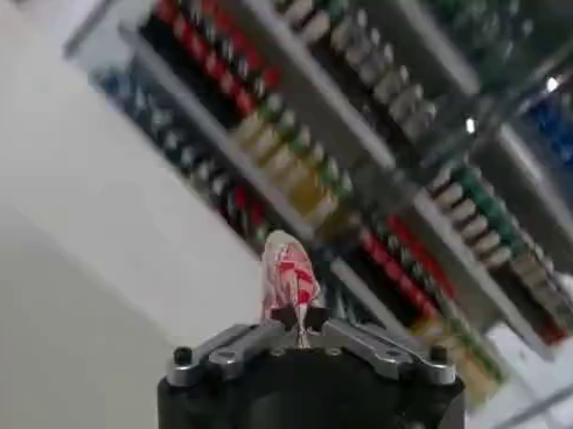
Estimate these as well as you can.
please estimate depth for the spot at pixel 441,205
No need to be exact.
Estimated at 53 inches.
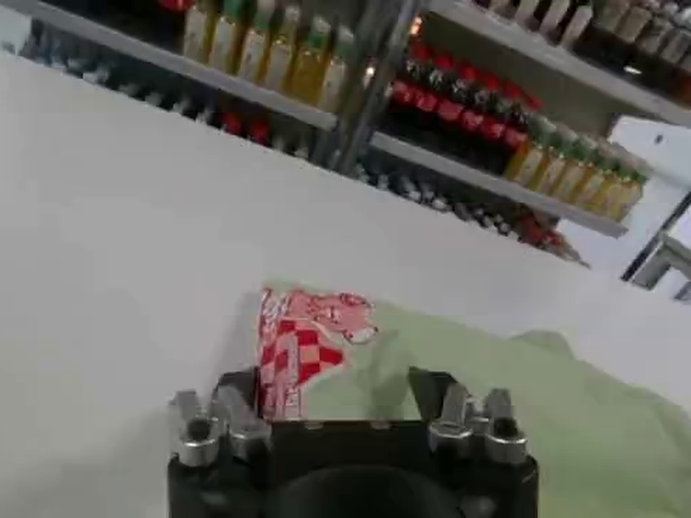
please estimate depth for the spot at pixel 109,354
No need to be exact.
Estimated at 8 inches.
